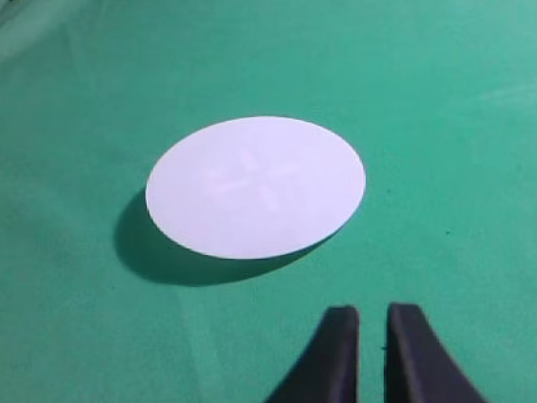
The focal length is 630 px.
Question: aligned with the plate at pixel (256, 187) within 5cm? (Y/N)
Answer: N

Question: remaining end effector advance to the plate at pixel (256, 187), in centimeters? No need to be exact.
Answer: 22

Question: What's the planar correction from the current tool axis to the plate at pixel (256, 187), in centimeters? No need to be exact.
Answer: left 6, then down 5

